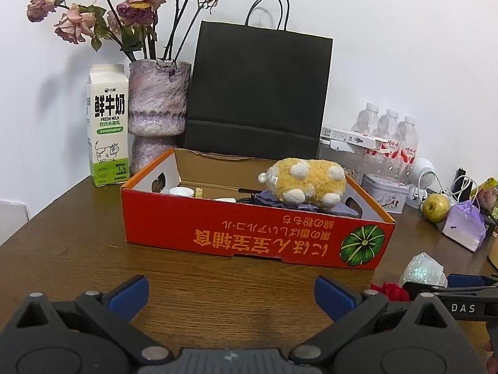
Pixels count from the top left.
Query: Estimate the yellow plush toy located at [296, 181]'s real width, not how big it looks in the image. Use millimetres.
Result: roughly 51 millimetres
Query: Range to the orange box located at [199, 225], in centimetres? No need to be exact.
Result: roughly 28 centimetres
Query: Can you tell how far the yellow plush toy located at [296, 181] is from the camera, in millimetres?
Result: roughly 283 millimetres
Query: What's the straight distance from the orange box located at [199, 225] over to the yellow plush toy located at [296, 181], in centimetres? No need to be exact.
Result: roughly 12 centimetres
